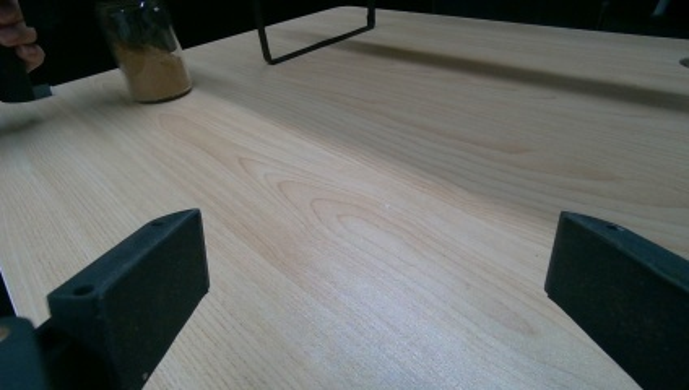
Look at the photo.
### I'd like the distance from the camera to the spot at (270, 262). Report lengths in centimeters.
about 24.6 centimeters

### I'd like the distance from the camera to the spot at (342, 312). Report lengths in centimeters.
about 21.0 centimeters

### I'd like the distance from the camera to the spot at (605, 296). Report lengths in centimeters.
about 8.0 centimeters

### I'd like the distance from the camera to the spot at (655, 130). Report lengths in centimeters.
about 37.2 centimeters

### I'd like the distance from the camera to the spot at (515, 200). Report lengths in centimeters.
about 28.8 centimeters

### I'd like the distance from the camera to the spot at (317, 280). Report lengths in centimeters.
about 23.0 centimeters

